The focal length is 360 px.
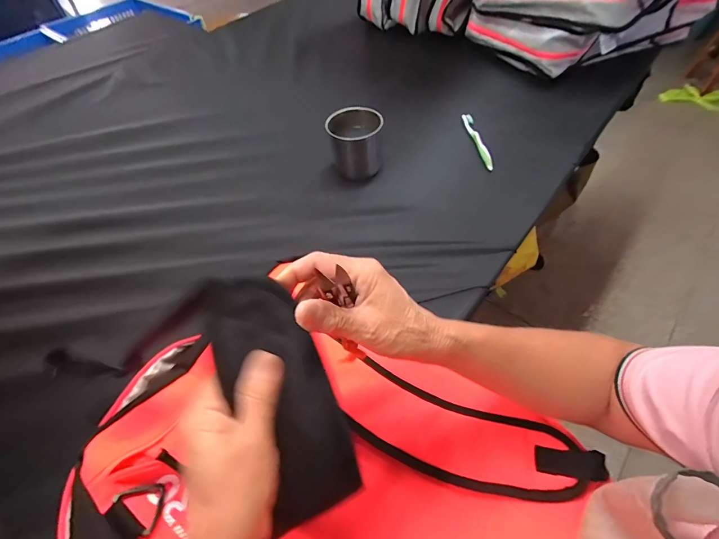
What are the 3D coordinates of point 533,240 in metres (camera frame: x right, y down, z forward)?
(0.398, -0.066, 0.826)

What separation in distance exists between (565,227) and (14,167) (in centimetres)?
190.7

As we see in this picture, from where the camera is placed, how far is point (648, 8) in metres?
0.792

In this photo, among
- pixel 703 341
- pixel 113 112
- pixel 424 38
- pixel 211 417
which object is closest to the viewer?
pixel 211 417

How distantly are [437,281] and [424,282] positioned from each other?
0.020 metres

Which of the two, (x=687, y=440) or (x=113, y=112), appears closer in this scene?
(x=687, y=440)

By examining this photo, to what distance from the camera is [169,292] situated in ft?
1.832

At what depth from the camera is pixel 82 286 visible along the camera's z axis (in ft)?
1.923

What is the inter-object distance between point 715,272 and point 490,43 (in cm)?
138.3

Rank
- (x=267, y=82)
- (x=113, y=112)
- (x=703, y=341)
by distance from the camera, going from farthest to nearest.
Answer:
(x=703, y=341) > (x=113, y=112) > (x=267, y=82)

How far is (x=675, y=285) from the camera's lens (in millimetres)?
1453

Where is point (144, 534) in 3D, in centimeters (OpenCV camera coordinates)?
(-19.7, 24.4, 33.2)

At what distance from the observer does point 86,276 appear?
59.6 cm

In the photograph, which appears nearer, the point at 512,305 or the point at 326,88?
the point at 326,88

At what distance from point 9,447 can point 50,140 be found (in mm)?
758

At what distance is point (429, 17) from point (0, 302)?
1163 millimetres

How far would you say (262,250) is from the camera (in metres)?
0.598

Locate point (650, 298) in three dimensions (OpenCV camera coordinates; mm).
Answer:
(1129, 113, 1397)

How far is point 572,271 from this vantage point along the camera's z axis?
1.359 metres

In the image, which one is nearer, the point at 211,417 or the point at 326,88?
the point at 211,417

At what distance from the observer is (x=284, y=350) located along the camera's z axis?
26.2cm

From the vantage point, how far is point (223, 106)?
2.757 feet

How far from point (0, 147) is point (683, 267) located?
2.331m
